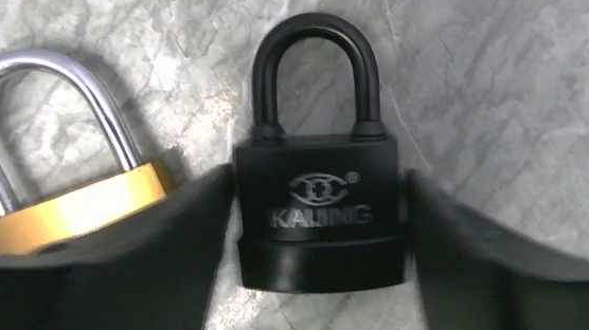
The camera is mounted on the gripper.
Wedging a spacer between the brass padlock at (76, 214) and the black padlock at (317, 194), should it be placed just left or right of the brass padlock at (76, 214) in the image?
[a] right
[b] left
a
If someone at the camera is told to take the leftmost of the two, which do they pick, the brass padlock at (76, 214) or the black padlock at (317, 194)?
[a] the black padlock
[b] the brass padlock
b
